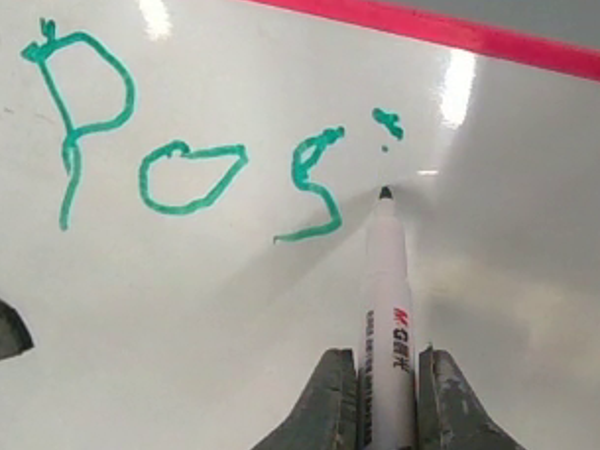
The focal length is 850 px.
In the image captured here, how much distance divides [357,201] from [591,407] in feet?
0.245

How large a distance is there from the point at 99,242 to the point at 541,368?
0.116 meters

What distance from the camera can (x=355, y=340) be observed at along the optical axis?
209 millimetres

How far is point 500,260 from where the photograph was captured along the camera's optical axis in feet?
0.625

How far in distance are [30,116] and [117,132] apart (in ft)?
0.076

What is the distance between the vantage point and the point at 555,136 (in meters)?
0.178

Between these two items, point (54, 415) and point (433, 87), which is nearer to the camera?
point (433, 87)

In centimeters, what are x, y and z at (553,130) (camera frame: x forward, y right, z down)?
(17.7, 5.4, -2.0)

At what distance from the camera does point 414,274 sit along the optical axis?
0.199 meters

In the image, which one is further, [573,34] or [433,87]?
[573,34]

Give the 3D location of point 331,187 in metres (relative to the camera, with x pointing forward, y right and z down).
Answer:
(0.198, 0.008, -0.008)

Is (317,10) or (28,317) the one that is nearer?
(317,10)

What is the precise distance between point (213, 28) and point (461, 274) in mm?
79

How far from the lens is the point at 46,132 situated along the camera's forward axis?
218 mm

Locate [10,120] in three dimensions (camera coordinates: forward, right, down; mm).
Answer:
(220, -71, -25)

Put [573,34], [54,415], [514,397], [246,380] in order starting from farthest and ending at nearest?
[573,34] > [54,415] > [246,380] > [514,397]

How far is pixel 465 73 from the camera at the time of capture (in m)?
0.180

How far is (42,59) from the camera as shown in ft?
0.694

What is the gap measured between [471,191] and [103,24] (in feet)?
0.304

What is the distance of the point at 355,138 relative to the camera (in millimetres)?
193

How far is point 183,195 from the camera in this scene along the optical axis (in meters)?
0.211

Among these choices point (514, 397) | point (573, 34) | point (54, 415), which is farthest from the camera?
point (573, 34)

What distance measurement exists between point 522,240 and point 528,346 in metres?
0.027
